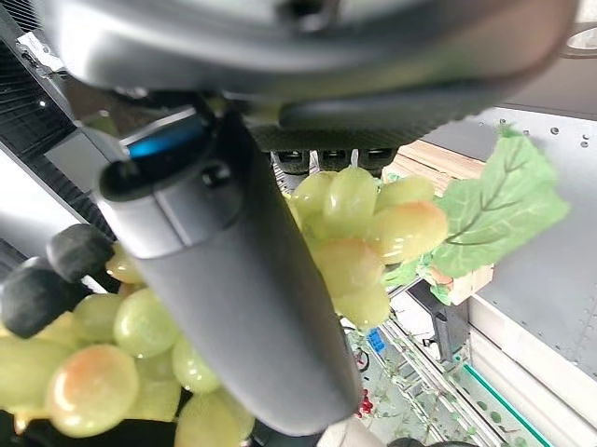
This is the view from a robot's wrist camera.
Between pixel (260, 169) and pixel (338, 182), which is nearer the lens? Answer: Pixel (260, 169).
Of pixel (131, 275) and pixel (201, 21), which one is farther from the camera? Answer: Pixel (131, 275).
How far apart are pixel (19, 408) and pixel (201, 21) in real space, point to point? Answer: 5.0 in.
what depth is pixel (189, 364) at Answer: 4.1 in.
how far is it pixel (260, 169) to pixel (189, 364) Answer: 3.3 in.
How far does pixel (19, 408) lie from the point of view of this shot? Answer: 3.5 in.
